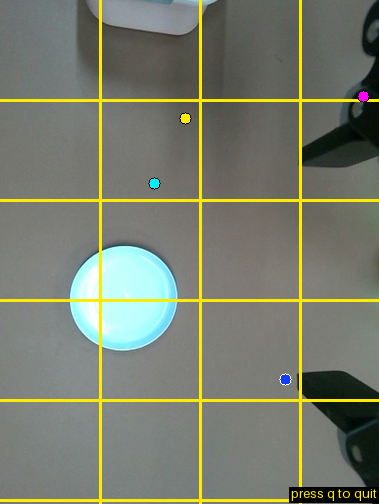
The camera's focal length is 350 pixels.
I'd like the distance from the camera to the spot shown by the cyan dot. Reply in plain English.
Somewhere near 62.1 cm.

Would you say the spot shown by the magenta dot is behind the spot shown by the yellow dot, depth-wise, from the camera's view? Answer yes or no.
No.

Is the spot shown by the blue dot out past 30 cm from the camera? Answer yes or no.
Yes.

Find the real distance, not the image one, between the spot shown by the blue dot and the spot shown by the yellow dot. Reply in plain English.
Best guess: 53.9 cm.

